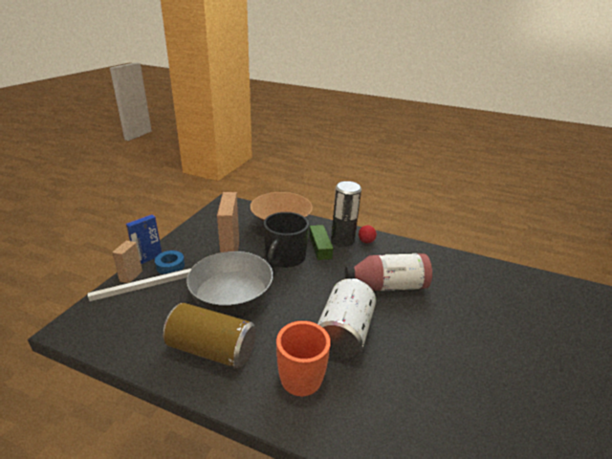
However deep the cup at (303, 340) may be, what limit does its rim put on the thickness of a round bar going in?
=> 2.4 inches
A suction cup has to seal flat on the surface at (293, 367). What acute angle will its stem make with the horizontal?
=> 1 deg
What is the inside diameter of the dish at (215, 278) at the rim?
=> 5.6 inches
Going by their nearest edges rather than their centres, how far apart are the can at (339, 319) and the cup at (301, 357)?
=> 0.6 inches
